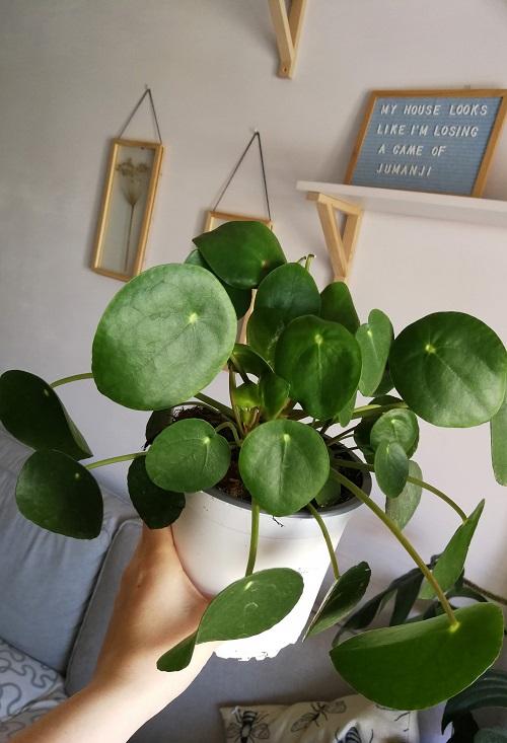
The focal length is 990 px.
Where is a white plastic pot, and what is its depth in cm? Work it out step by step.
Location: (278, 547)
Opposite edges: (178, 519), (318, 588)
Size in pixels = √((318 - 178)² + (588 - 519)²) = 156 px
Physical size ≈ 8.7 cm
Distance from the camera = focal length × physical size / size in pixels = 990 × 8.7 / 156 = 55.2 cm
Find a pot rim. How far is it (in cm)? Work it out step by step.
Location: (304, 513)
Opposite edges: (205, 491), (369, 493)
Size in pixels = √((369 - 205)² + (493 - 491)²) = 164 px
Physical size ≈ 9.1 cm
Distance from the camera = focal length × physical size / size in pixels = 990 × 9.1 / 164 = 54.9 cm
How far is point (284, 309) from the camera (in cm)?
53.2
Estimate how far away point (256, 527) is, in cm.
52.7
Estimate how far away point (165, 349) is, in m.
0.475
